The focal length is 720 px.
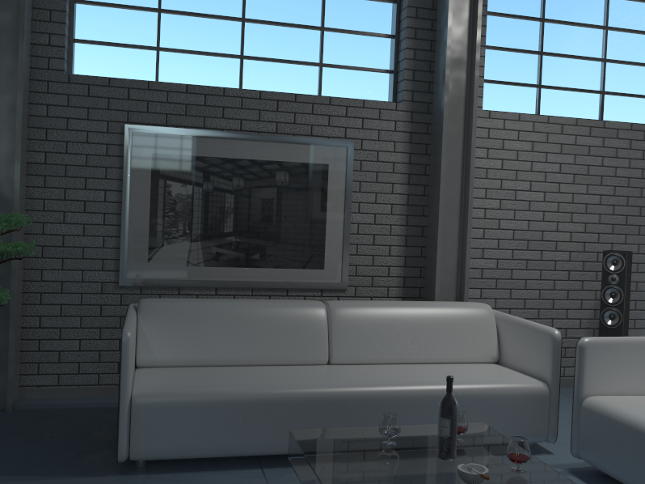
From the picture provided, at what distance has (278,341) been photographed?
157 inches

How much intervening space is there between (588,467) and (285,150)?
2622 millimetres

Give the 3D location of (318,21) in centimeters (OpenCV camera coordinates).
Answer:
(-2, -153, 497)

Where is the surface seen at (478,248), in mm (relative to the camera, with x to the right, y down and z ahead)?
(1116, 44, 5109)

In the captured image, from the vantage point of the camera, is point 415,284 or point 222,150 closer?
point 222,150

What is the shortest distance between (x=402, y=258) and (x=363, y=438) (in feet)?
7.12

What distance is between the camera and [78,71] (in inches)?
182

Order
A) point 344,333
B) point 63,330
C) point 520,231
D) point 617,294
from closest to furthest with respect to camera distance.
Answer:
point 344,333
point 63,330
point 617,294
point 520,231

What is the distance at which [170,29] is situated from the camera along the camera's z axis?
187 inches

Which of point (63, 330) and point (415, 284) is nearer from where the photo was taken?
point (63, 330)

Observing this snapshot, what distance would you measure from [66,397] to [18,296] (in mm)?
728

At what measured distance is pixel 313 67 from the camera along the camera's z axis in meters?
4.97

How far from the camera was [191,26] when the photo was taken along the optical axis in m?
4.78

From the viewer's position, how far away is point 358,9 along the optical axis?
5026 millimetres

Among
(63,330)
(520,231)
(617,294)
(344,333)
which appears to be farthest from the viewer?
(520,231)

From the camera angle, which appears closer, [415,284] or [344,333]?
[344,333]

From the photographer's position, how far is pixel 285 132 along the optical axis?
4.75 meters

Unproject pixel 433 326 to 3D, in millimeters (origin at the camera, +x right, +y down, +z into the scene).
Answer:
(658, 499, 4229)

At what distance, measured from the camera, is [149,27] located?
4716 millimetres

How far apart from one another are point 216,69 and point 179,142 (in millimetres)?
615

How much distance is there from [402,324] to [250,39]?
2198mm

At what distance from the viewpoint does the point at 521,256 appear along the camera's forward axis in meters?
5.19

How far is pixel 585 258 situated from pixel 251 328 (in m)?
2.73
